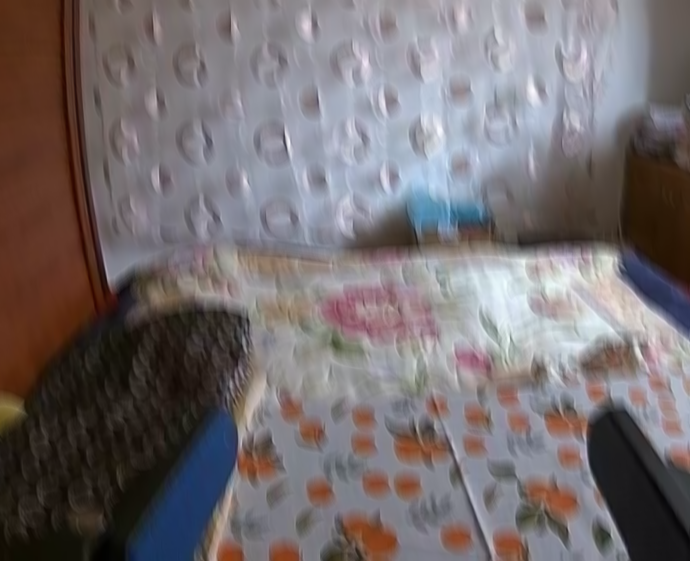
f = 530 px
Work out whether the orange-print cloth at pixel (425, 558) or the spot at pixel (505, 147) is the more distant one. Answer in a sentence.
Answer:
Comparing how far the orange-print cloth at pixel (425, 558) and the spot at pixel (505, 147) are from the camera, the farther is the spot at pixel (505, 147).
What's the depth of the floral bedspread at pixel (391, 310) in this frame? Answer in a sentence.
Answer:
The distance between the lens and the floral bedspread at pixel (391, 310) is 1.2 m.
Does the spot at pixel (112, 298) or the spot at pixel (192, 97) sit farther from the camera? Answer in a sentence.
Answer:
When the spot at pixel (112, 298) and the spot at pixel (192, 97) are compared by camera distance, the farther is the spot at pixel (192, 97).
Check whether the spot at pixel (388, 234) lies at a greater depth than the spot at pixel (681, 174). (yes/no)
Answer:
yes
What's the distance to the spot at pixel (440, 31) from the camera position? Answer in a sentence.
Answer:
The spot at pixel (440, 31) lies at roughly 1.9 m from the camera.
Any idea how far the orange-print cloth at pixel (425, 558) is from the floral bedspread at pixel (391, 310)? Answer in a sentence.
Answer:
The Euclidean distance from the orange-print cloth at pixel (425, 558) to the floral bedspread at pixel (391, 310) measures 0.9 m.
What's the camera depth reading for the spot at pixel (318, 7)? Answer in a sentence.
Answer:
The spot at pixel (318, 7) has a depth from the camera of 1.8 m.
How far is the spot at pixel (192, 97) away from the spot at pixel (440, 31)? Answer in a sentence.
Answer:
From the spot at pixel (192, 97) to the spot at pixel (440, 31) it is 1.0 m.
